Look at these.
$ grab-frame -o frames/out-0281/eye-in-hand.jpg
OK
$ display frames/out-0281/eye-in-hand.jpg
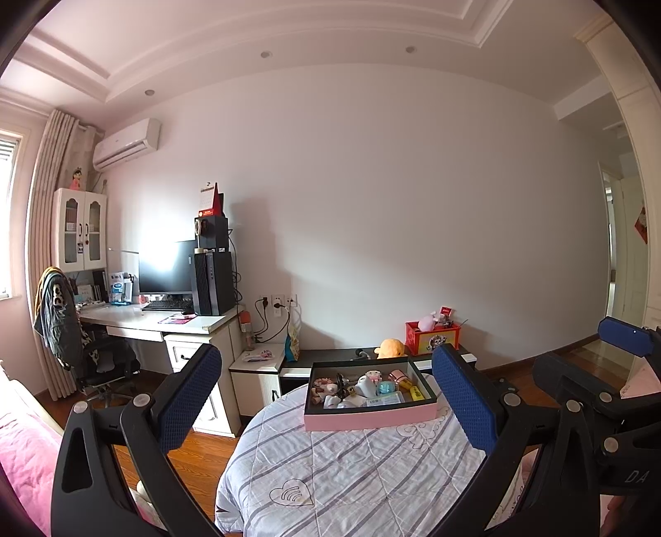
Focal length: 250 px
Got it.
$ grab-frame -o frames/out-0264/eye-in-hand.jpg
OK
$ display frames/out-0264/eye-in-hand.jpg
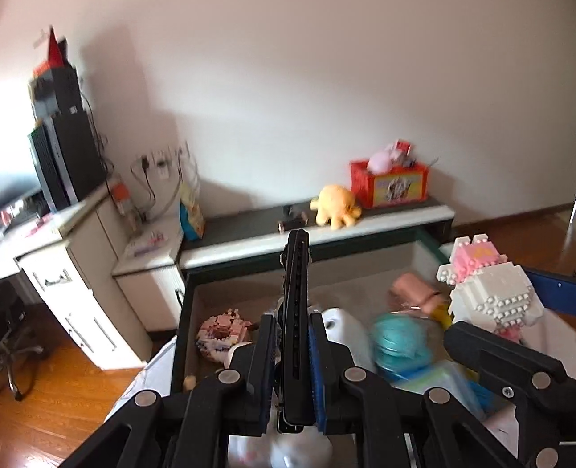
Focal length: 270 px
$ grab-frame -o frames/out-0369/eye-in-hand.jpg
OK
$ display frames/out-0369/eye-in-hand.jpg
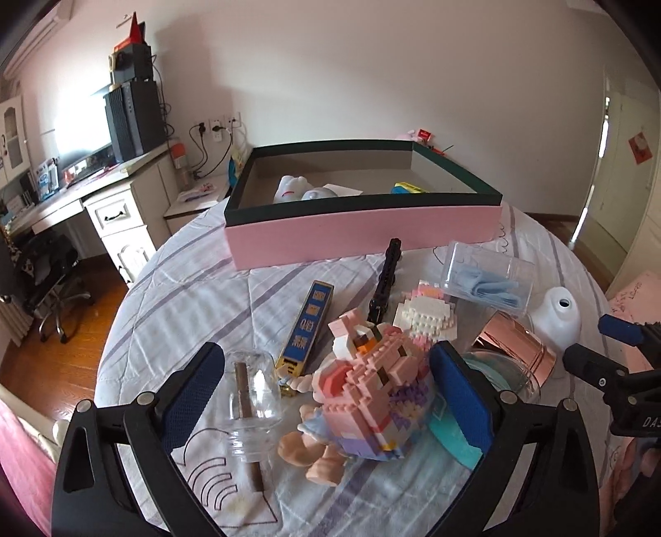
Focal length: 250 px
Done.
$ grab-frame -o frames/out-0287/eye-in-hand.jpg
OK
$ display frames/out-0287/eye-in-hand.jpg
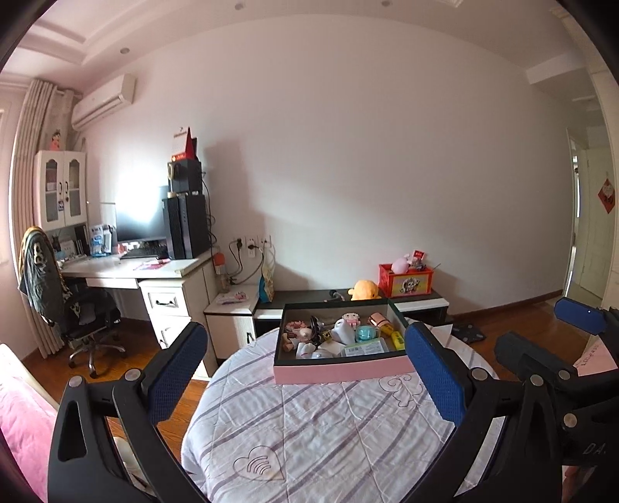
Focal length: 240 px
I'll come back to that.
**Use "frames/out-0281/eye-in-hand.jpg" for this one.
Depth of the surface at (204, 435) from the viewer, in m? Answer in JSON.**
{"result_m": 1.21}

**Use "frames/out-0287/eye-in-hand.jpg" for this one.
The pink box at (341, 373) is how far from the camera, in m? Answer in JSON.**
{"result_m": 0.39}

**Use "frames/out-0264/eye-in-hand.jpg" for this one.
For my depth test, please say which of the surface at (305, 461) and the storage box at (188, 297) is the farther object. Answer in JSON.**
{"result": "storage box at (188, 297)"}

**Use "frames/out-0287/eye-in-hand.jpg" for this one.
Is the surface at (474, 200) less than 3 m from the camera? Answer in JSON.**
{"result": true}

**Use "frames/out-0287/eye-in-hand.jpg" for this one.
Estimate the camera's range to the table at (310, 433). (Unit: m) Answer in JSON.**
{"result_m": 0.28}

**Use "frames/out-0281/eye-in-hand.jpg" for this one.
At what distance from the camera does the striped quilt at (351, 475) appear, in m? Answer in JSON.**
{"result_m": 0.32}

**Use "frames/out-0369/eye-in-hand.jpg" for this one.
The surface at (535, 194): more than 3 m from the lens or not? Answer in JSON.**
{"result": false}

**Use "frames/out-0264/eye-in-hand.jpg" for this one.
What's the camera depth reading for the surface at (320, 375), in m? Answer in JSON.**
{"result_m": 0.08}

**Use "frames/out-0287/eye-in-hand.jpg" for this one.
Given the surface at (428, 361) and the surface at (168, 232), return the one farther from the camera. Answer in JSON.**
{"result": "surface at (168, 232)"}

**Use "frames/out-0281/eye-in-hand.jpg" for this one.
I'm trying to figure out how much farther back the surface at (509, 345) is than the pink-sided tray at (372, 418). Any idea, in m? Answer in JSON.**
{"result_m": 1.21}

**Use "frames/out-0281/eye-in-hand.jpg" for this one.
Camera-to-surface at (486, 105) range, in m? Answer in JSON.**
{"result_m": 1.54}

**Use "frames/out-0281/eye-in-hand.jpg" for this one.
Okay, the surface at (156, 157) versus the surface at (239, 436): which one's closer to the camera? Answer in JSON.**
{"result": "surface at (239, 436)"}

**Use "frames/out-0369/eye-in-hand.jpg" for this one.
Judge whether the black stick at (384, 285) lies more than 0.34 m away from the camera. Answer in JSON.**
{"result": false}

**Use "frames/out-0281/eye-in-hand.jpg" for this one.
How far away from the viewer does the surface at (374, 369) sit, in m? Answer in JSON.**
{"result_m": 0.68}

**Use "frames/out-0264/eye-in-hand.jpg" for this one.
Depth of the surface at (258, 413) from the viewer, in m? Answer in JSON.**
{"result_m": 0.06}

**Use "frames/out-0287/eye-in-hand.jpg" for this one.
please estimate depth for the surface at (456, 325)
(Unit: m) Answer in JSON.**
{"result_m": 1.63}

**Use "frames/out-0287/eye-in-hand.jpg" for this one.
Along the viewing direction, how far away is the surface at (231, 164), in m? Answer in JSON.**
{"result_m": 1.48}

